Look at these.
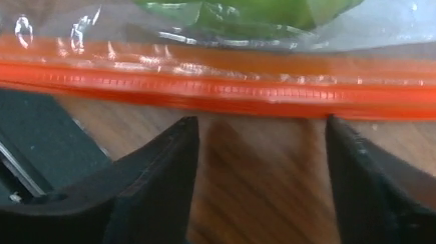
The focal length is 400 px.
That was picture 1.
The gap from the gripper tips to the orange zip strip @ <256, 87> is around 0.020 metres.
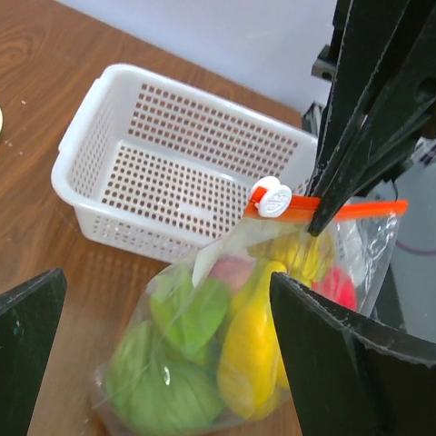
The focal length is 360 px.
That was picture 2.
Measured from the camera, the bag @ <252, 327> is 0.212 metres away.
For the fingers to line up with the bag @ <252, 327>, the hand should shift 0.048 metres to the right.
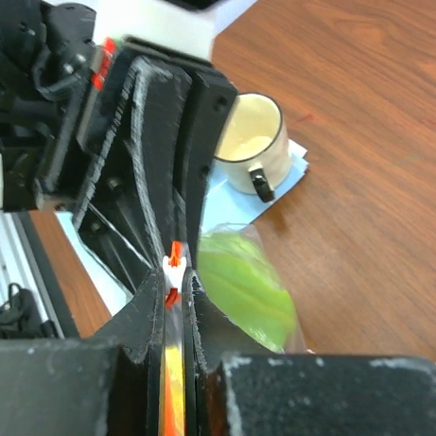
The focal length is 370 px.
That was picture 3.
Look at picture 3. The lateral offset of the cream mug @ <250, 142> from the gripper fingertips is 0.094 metres to the right.
